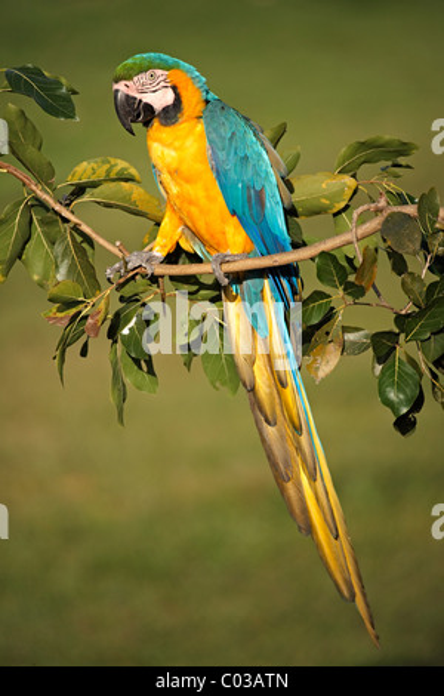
the green leaf seen at (125, 199) depth (cm) = 142
lens-to-blue and yellow macaw distance (cm) = 149
the point at (33, 237) depth from viewpoint (cm) = 143
